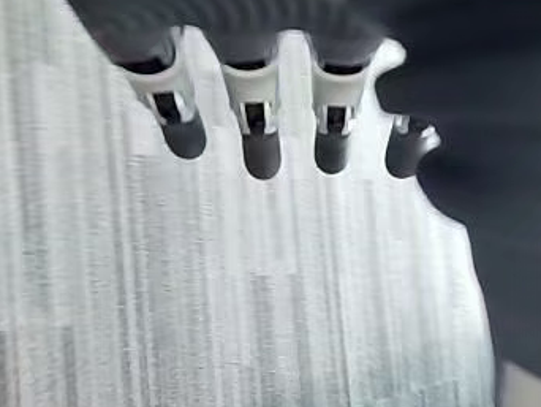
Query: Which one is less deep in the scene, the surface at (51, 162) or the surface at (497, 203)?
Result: The surface at (497, 203).
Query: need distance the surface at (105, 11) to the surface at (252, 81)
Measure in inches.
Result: 2.2 inches.
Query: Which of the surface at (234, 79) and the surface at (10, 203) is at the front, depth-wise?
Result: The surface at (234, 79).
